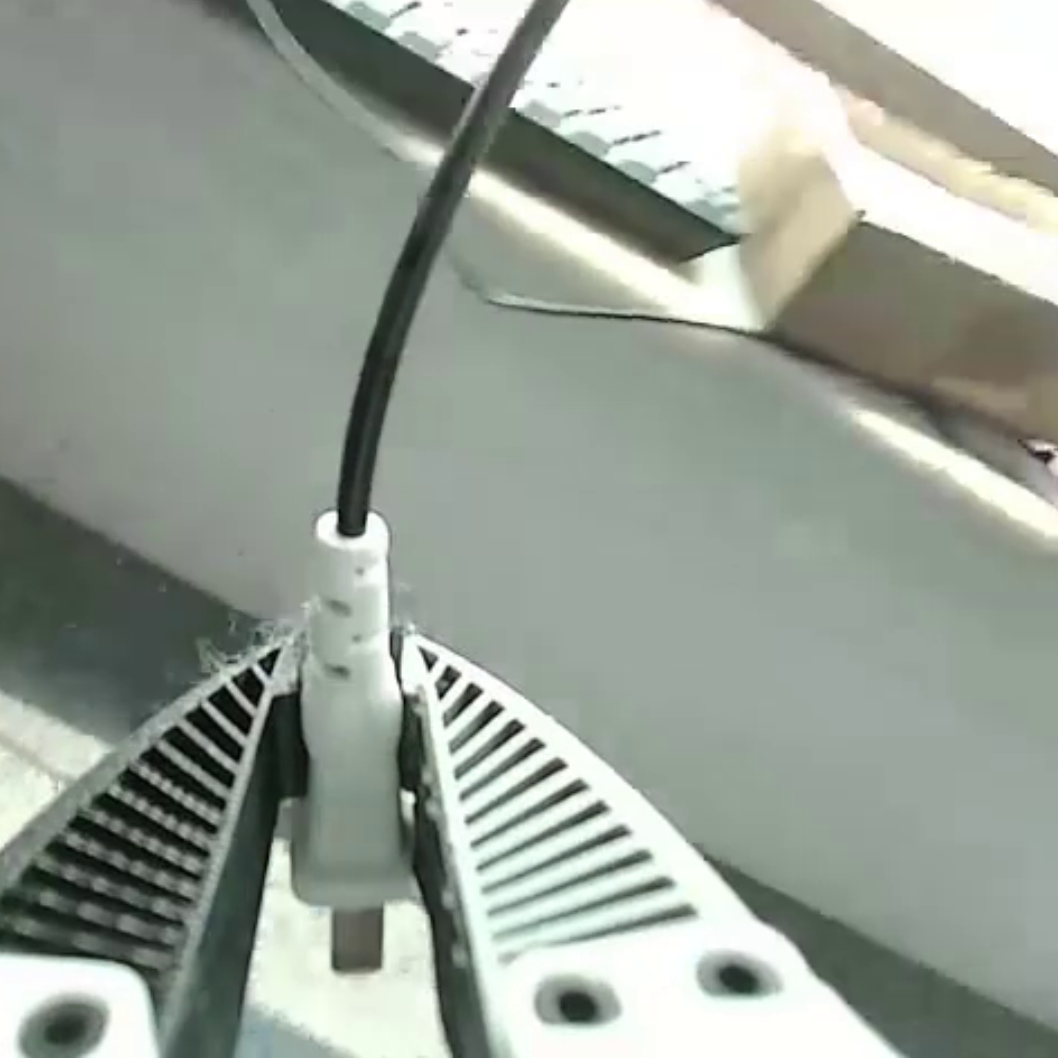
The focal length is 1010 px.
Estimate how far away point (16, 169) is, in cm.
45.1
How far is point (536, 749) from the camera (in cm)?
10.5
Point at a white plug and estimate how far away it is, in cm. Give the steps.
Position in the image: (348, 846)
Edge pixels: (301, 712), (402, 712)
Size in pixels = 402 - 301 = 101 px
Real size ≈ 1.2 cm
Depth = focal length × real size / size in pixels = 1010 × 1.2 / 101 = 12.0 cm
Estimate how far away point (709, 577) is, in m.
0.440
